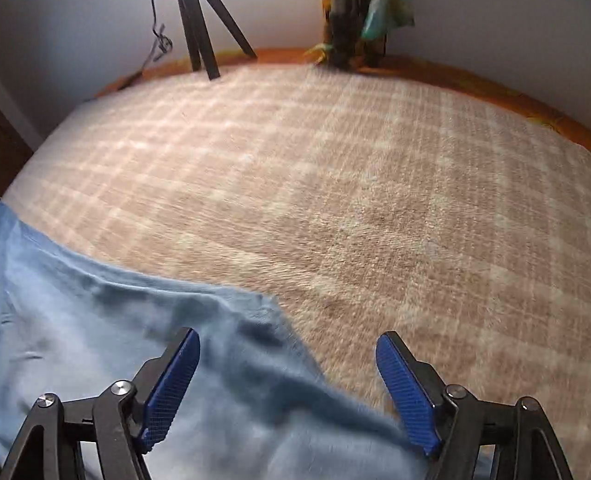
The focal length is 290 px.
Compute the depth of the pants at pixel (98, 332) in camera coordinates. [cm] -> Around 14.7 cm.
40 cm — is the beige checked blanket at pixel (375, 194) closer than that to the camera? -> Yes.
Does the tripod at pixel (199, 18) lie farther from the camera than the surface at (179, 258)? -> Yes.
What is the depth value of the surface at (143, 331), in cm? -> Around 14.3 cm.
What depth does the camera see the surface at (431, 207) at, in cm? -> Around 15.5 cm.
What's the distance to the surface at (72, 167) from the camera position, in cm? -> Around 29.6 cm.
